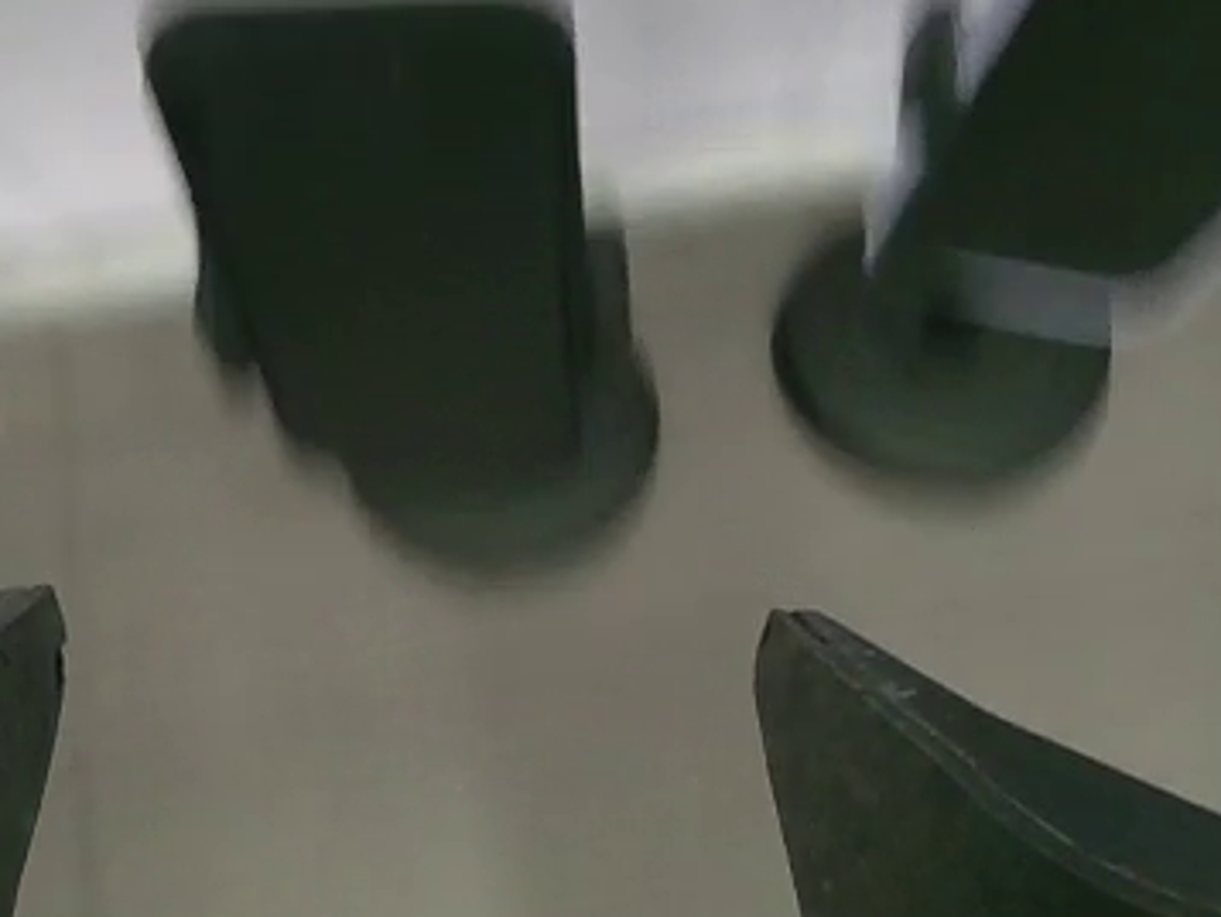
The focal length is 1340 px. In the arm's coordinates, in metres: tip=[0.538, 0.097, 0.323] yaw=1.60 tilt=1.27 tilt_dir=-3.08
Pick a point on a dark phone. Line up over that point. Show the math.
Dark phone: at (364, 207)
Where the gripper would land: (516, 891)
Gap right in the picture ≈ -0.019 m
Gap up in the picture ≈ 0.112 m
Picture right, in the arm's axes = (cos(yaw), sin(yaw)) = (cos(1.60), sin(1.60)) = (-0.029, 1.000)
Picture up, in the arm's axes = (-sin(yaw), cos(yaw)) = (-1.000, -0.029)
Move = gap right × picture right + gap up × picture up = -0.019 × (-0.029, 1.000) + 0.112 × (-1.000, -0.029) = (-0.111, -0.022) m
Goal = tip + move = (0.538, 0.097) + (-0.111, -0.022) = (0.427, 0.075) m
Distance to move = √((-0.111)² + (-0.022)²) = 0.113 m
Lined up already (within 0.02 m)? 0.113 ≥ 0.02, so no
